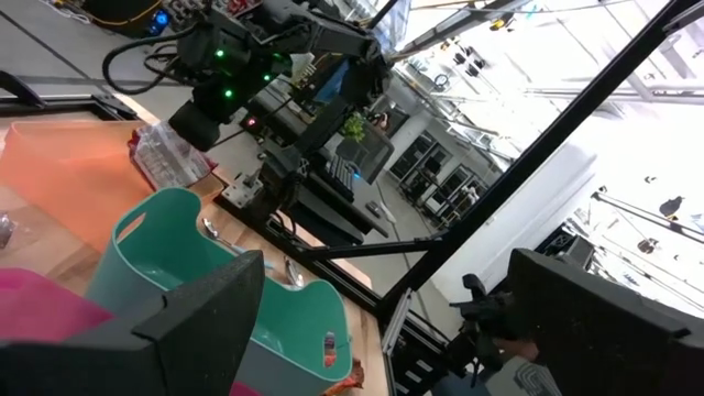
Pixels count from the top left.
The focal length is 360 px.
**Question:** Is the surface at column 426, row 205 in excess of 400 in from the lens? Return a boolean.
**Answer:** false

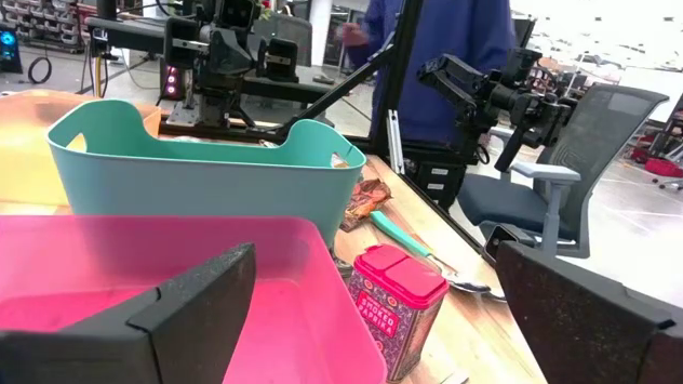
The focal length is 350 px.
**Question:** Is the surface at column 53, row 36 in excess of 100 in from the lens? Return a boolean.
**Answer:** true

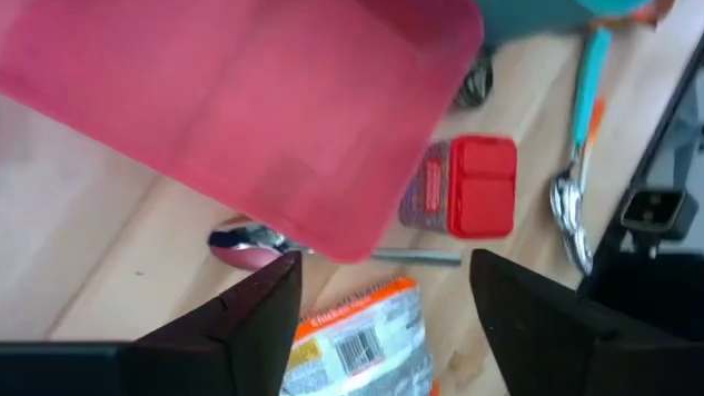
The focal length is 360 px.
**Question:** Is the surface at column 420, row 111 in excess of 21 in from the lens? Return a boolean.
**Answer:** false

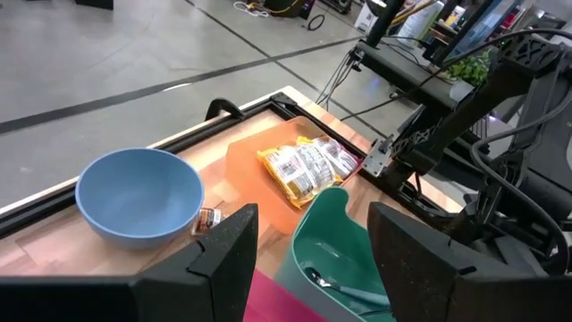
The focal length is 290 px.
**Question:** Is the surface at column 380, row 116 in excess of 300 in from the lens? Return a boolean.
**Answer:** false

